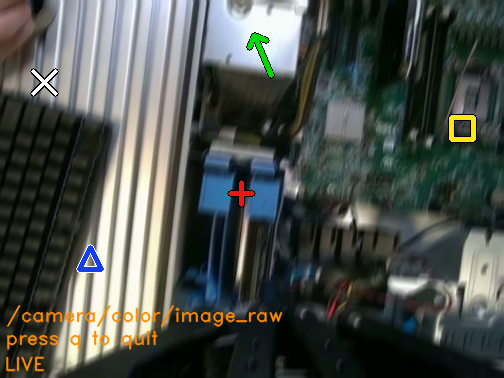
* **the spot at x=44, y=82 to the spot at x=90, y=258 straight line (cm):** 21
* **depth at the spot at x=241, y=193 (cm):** 24
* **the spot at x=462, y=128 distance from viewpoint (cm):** 37
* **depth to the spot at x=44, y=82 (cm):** 35
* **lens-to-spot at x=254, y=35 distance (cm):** 20
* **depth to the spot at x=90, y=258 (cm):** 37
